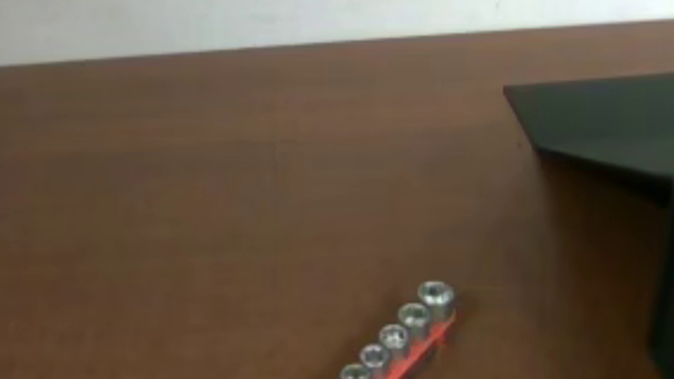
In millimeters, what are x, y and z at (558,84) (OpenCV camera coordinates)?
(154, -74, 537)

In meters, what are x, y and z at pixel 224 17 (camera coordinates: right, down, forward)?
(-0.091, -0.139, 0.611)

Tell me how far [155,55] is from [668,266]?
17.42 inches

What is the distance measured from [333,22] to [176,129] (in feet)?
0.560

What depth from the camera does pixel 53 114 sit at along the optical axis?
549 millimetres

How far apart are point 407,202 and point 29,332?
20.6 cm

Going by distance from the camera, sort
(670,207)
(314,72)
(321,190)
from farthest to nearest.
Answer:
(314,72), (321,190), (670,207)

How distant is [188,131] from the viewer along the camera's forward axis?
51.8cm

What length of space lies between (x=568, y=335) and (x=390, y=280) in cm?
8.6

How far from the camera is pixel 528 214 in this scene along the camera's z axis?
420 millimetres

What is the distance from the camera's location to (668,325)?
31.8 centimetres

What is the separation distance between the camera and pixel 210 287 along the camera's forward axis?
0.384m

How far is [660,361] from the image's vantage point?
1.067 ft

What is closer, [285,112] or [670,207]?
[670,207]

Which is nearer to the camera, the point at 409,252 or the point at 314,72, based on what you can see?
the point at 409,252

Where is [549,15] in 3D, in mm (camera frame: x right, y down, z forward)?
(171, -141, 619)

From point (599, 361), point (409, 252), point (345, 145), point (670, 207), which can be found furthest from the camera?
point (345, 145)

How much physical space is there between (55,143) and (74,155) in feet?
0.088

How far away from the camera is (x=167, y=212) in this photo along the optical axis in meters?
0.441

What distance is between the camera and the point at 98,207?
1.468 feet

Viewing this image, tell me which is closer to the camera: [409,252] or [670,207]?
[670,207]

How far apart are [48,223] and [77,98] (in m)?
0.162

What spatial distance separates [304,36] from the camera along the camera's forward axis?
623 millimetres
